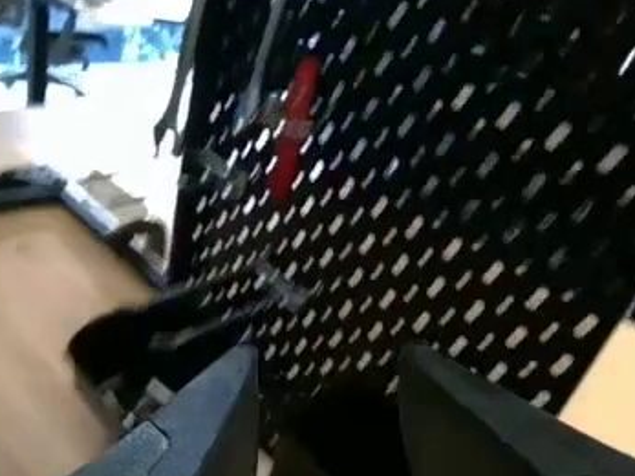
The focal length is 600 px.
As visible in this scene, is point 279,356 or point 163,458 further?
point 279,356

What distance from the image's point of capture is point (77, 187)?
786 millimetres

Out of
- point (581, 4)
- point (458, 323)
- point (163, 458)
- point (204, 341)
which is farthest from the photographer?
point (204, 341)

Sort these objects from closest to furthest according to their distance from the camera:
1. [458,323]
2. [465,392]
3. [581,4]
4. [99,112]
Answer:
[465,392] → [581,4] → [458,323] → [99,112]

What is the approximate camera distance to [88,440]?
0.463 metres

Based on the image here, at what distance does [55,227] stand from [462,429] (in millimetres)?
738

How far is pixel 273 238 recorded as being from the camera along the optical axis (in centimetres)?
41.9

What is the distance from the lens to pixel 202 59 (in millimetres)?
417

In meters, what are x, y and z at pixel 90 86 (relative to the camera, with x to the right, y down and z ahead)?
(-1.147, -0.760, 2.951)

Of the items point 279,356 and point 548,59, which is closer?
point 548,59

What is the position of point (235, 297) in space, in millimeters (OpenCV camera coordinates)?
(-65, 47, 461)

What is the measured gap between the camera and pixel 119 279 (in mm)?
671

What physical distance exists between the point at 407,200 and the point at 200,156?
0.569ft

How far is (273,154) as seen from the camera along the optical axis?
0.400 meters

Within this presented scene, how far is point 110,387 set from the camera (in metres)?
0.431

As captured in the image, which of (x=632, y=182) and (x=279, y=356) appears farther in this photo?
(x=279, y=356)

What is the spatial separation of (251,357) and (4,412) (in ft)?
1.506

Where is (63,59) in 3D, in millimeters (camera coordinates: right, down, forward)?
(-1186, -829, 2716)

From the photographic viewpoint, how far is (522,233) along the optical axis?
30.3cm

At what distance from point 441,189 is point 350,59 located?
0.300ft

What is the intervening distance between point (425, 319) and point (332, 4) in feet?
0.619

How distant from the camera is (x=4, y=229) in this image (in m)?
0.691

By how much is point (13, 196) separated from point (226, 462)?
768mm
